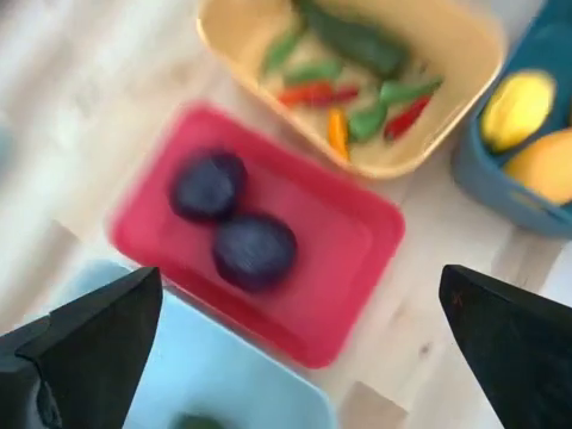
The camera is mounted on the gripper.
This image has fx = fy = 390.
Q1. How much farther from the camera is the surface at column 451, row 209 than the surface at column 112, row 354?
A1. I'd say 25.9 centimetres.

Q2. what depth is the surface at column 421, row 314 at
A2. The surface at column 421, row 314 sits about 32.3 centimetres away.

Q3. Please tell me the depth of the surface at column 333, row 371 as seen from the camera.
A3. Roughly 31.5 centimetres.

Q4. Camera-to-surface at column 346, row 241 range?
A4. Close to 33.2 centimetres.

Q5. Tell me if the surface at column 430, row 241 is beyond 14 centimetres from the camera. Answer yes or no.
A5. yes

